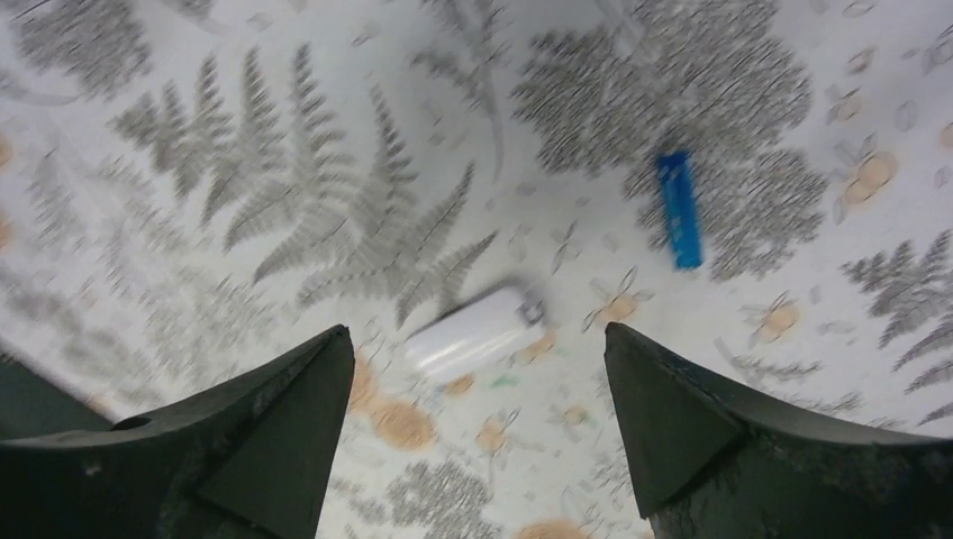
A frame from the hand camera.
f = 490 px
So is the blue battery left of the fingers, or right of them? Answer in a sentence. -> For the blue battery, it's right.
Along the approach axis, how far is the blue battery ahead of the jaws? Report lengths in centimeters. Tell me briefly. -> 4.3 centimetres from the fingertips.
